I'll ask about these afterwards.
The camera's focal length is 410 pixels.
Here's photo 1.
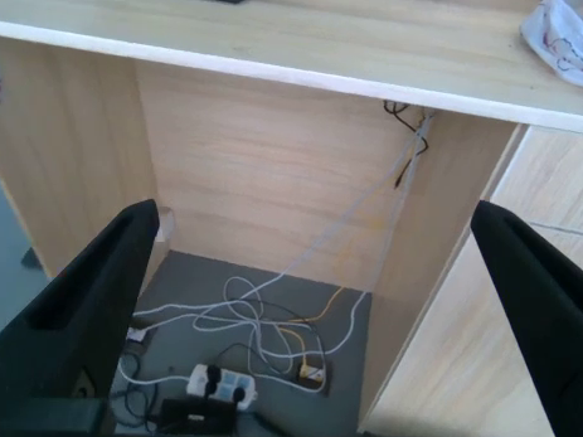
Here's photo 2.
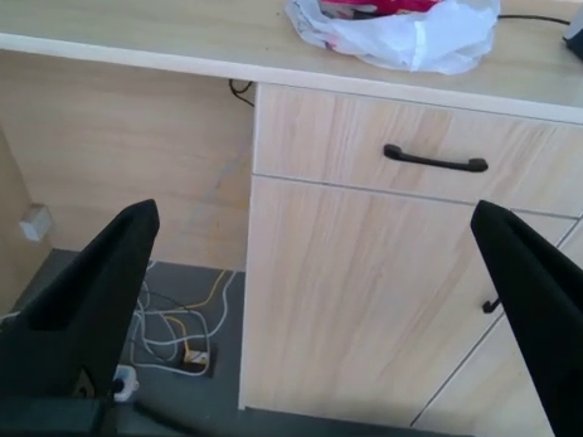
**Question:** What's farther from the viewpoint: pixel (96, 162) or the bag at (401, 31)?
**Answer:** Of pixel (96, 162) and the bag at (401, 31), the camera is farther from pixel (96, 162).

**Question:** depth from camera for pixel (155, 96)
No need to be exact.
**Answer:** The scene depth at pixel (155, 96) is 102 centimeters.

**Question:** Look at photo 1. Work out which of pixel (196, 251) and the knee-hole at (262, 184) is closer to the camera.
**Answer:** Of pixel (196, 251) and the knee-hole at (262, 184), the camera is closer to the knee-hole at (262, 184).

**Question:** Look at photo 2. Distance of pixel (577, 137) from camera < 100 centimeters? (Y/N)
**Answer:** Y

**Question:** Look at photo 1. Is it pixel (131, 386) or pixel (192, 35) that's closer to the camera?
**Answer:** Measured from the camera, the closer of pixel (131, 386) and pixel (192, 35) is pixel (192, 35).

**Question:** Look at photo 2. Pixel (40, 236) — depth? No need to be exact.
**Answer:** In camera coordinates, pixel (40, 236) has a depth of 129 centimeters.

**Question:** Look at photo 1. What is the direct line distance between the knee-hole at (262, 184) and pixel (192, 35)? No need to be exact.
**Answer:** A string stretched from the knee-hole at (262, 184) to pixel (192, 35) would measure 69 centimeters.

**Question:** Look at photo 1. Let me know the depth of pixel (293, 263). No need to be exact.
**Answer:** The photo places pixel (293, 263) at a depth of 139 centimeters.

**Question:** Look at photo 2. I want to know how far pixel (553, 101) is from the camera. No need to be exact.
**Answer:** In camera coordinates, pixel (553, 101) has a depth of 48 centimeters.

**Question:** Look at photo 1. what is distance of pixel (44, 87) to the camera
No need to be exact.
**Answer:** In camera coordinates, pixel (44, 87) has a depth of 77 centimeters.

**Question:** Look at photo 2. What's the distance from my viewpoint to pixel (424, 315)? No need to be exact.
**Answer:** Looking through the camera, pixel (424, 315) is about 74 centimeters away.

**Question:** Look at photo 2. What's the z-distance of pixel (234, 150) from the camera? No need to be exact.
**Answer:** The range from the camera to pixel (234, 150) is 110 centimeters.

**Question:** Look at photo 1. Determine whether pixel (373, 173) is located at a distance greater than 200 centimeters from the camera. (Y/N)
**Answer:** N

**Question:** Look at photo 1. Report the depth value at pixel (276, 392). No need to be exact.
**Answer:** Pixel (276, 392) has a depth from the camera of 116 centimeters.

